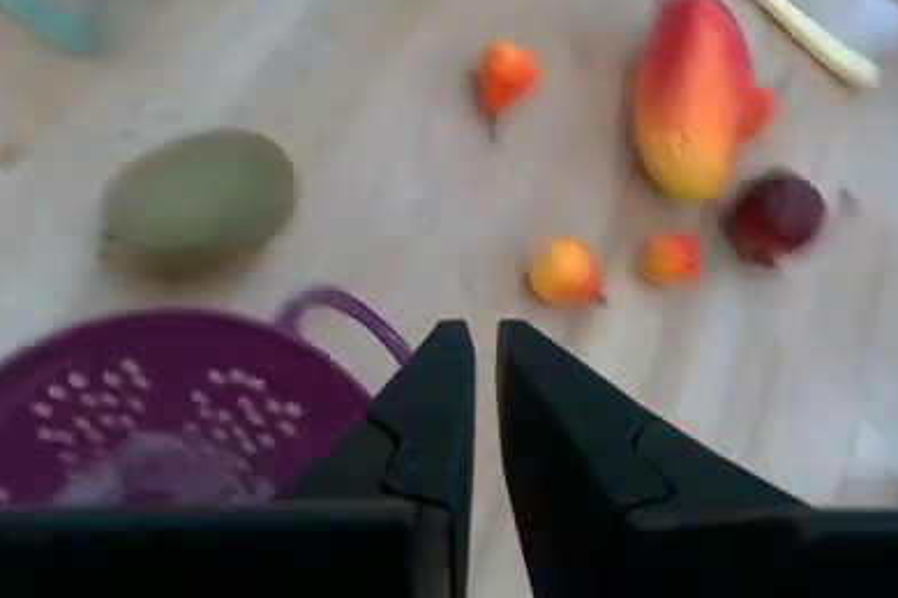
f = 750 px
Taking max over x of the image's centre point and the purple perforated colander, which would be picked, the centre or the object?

the centre

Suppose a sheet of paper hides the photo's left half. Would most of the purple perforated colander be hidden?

yes

